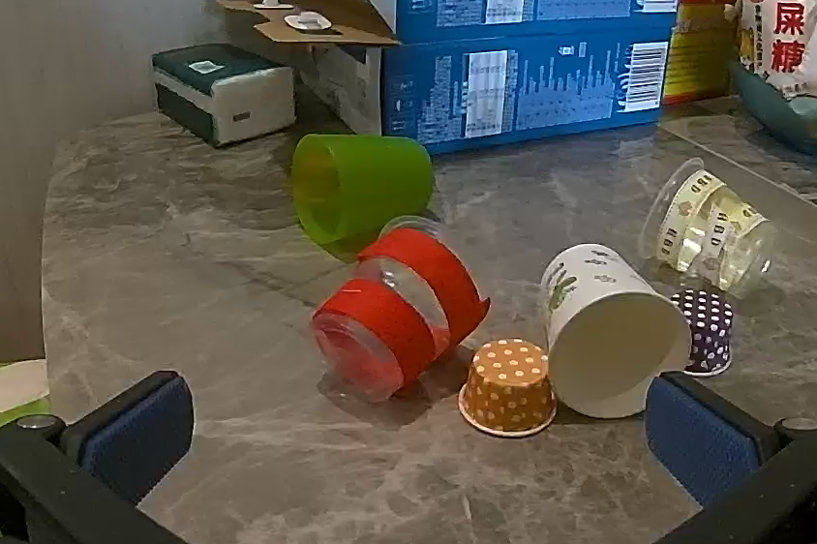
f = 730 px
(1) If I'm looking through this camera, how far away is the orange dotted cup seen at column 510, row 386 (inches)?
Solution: Around 13.0 in
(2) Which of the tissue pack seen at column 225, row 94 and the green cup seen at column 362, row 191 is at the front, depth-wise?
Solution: The green cup
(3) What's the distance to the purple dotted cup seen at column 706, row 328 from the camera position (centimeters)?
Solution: Around 36.6 cm
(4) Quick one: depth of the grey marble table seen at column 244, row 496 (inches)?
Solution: Around 11.8 in
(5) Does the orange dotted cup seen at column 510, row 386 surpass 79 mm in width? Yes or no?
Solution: No
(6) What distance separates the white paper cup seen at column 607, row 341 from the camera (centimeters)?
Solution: Around 33.0 cm
